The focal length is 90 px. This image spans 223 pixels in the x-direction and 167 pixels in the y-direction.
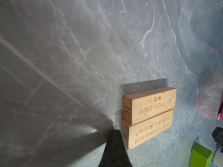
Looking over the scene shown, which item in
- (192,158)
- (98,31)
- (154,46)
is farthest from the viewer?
(192,158)

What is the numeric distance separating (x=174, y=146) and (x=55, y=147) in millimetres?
201

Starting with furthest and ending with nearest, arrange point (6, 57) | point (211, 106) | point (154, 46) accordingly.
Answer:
point (211, 106), point (154, 46), point (6, 57)

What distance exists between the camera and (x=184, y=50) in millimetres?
139

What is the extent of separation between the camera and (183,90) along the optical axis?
158 mm

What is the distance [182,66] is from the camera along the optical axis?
0.144m

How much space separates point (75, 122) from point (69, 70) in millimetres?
40

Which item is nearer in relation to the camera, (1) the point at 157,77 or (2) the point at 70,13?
(2) the point at 70,13

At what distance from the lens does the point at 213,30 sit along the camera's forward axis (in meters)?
0.178

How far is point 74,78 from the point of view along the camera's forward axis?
7.3 cm

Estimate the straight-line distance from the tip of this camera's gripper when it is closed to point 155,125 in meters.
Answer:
0.051

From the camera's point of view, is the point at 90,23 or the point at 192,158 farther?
the point at 192,158

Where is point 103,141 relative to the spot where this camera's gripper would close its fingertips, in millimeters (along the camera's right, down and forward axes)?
(-10, 5, 1)

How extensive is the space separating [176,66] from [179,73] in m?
0.015

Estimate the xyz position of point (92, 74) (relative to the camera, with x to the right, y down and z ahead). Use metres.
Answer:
(-0.016, -0.007, 0.079)

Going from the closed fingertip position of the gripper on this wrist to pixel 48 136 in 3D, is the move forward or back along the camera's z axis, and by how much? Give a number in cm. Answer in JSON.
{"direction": "back", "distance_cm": 2.3}

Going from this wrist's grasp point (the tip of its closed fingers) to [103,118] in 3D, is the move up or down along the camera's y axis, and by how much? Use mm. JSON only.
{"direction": "up", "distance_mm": 18}

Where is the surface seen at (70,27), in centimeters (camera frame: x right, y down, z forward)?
(-2.9, -3.7, 6.6)

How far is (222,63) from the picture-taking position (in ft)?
0.760

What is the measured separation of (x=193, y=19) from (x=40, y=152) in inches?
9.23

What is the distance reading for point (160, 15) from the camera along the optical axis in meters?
0.104

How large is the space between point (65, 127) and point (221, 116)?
44.8 cm

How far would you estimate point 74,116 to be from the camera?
7.8cm

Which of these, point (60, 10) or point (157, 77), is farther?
point (157, 77)

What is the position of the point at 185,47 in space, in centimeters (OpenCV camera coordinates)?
(11.5, -5.2, 14.0)

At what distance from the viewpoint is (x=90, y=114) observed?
0.084 m
